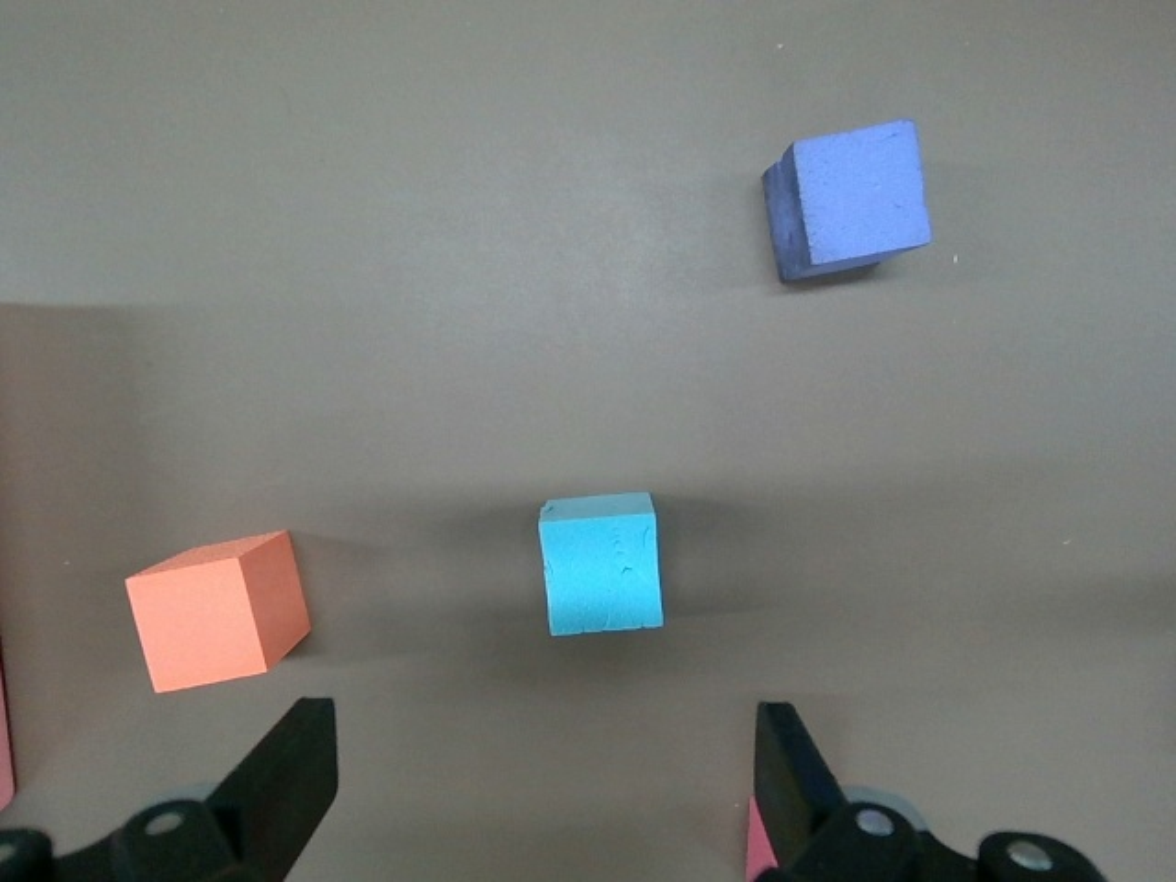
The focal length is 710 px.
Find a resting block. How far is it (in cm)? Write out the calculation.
Position in the image: (842, 193)
Endpoints: (768, 216), (923, 184)
Size in pixels = sqrt((923 - 768)**2 + (216 - 184)**2) = 158 px
Actual size ~ 7.7 cm
Distance from the camera = focal length * actual size / size in pixels = 710 * 7.7 / 158 = 34.6 cm
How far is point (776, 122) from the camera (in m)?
0.39
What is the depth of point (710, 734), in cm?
42.6
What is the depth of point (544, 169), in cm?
38.9
